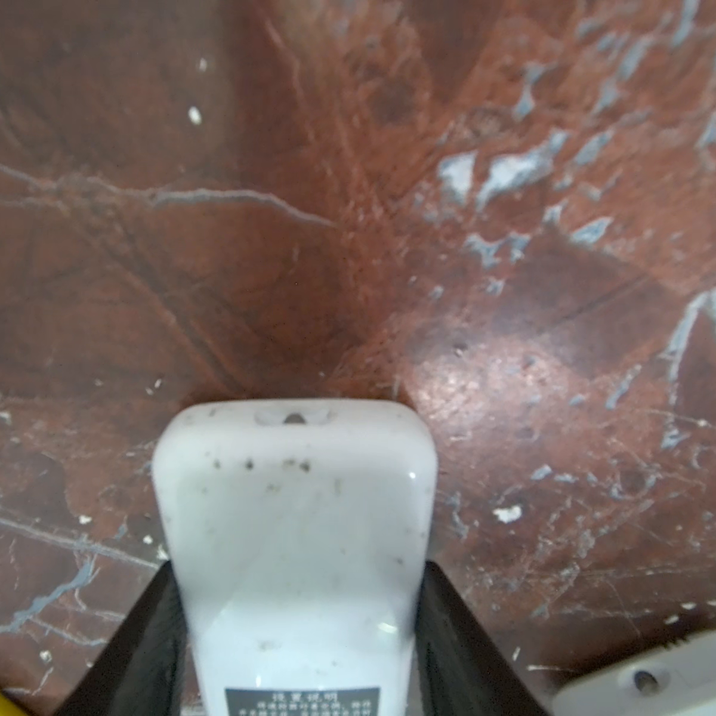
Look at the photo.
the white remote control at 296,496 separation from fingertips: 3.5 cm.
